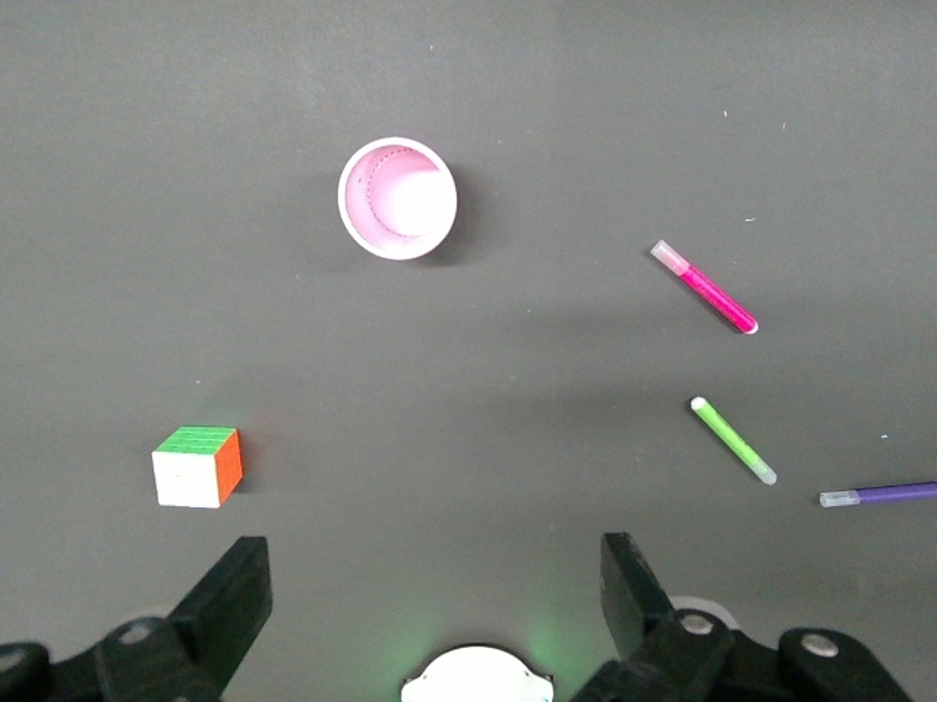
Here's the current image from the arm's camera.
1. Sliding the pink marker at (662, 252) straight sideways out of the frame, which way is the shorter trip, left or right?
right
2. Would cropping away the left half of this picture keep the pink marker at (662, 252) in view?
yes
